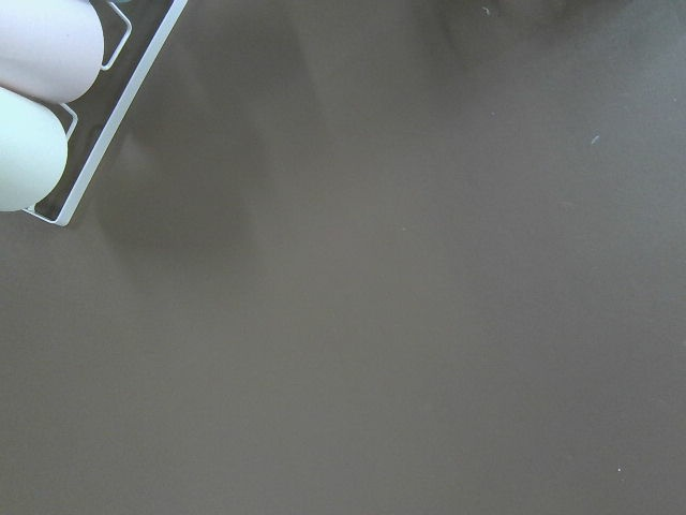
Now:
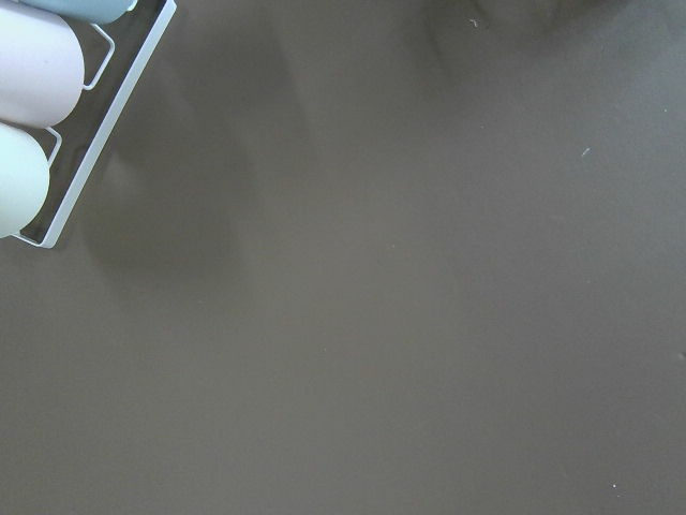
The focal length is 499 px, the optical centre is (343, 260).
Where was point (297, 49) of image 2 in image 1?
[311, 34]
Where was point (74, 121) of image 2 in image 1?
[90, 101]
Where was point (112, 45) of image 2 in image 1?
[128, 26]
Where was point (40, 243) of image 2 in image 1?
[53, 220]
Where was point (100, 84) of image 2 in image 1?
[116, 64]
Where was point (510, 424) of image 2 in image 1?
[516, 406]
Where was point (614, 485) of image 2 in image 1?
[619, 469]
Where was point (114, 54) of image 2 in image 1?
[130, 35]
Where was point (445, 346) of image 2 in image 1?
[452, 328]
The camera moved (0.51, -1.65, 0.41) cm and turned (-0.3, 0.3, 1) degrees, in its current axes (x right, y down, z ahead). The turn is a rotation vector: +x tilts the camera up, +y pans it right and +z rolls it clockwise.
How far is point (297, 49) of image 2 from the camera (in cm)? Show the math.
In image 1: (311, 34)
Lens distortion: small
Corrected for the turn = (311, 34) rotated by (0.3, -0.3, -1) degrees = (304, 31)
Disparity in y = 31 - 49 = -18 px
Pixels from centre = 31 - 260 = -229 px
Depth = (focal length · move down - pixels from centre · move ahead) / disparity = (499 · (-1.65) - (-229) · 0.41) / (-18) = (-823.35 - (-93.89)) / (-18) = -729.46 / (-18) = 40.5 cm
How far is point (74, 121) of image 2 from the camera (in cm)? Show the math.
In image 1: (90, 101)
Lens distortion: small
Corrected for the turn = (90, 101) rotated by (0.3, -0.3, -1) degrees = (84, 102)
Disparity in y = 102 - 121 = -19 px
Pixels from centre = 102 - 260 = -158 px
Depth = (focal length · move down - pixels from centre · move ahead) / disparity = (499 · (-1.65) - (-158) · 0.41) / (-19) = (-823.35 - (-64.78)) / (-19) = -758.57 / (-19) = 39.9 cm
